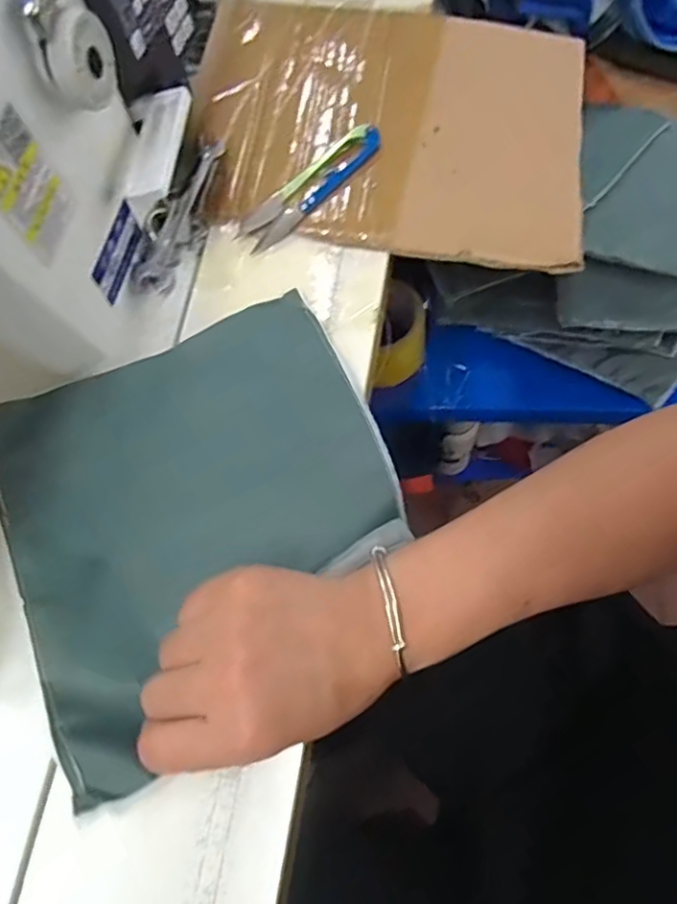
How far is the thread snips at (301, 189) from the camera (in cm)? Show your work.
Edges: (251, 252), (380, 137)
True size ≈ 11.7 cm
Size in pixels = √((380 − 251)² + (252 − 137)²) = 173 px
Focal length ≈ 610 px
Distance = focal length × true size ÷ size in pixels = 610 × 11.7 ÷ 173 = 41.3 cm
